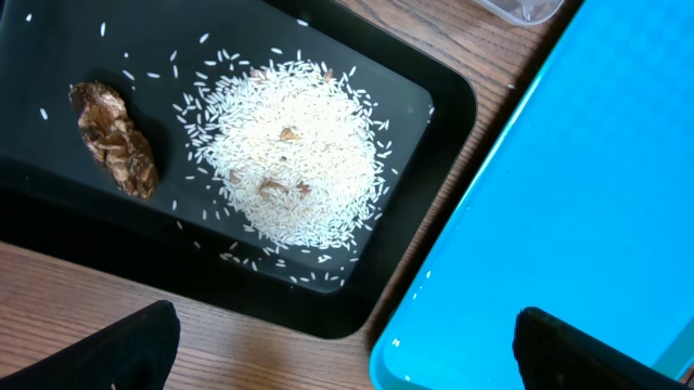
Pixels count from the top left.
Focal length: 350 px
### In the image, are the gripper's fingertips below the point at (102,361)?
Nope

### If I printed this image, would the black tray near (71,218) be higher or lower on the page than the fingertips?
Higher

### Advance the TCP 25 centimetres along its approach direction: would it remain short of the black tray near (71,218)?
Nope

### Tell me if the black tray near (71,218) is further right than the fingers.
Nope

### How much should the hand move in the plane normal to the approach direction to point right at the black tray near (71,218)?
17.3 centimetres left and 3.6 centimetres down

